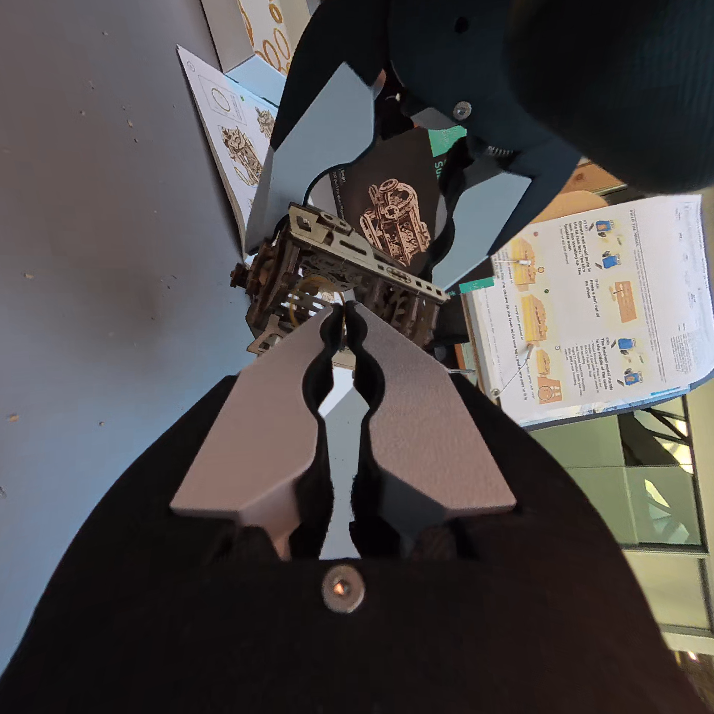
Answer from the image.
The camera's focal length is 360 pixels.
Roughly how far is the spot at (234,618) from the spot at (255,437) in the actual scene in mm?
Roughly 35 mm.

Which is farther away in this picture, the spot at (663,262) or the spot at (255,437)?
The spot at (663,262).

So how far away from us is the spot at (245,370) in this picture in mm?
Roughly 97 mm.

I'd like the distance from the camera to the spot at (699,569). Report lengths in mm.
Roughly 3980 mm.

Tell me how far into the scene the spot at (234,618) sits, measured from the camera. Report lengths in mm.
Roughly 49 mm.

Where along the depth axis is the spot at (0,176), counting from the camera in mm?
Roughly 137 mm.

